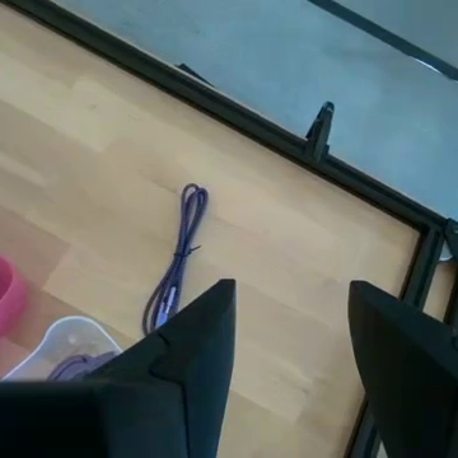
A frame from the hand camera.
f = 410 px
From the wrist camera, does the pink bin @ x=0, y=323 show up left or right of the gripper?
My answer: left.
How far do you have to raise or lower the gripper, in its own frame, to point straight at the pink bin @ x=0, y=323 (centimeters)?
You'd move 13.3 centimeters down.
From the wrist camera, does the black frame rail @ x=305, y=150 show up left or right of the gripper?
My answer: right.
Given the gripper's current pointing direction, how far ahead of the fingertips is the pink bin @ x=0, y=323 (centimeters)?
About 18.4 centimeters along the axis.
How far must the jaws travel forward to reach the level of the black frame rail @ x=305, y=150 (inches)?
13.8 inches in the pointing direction.
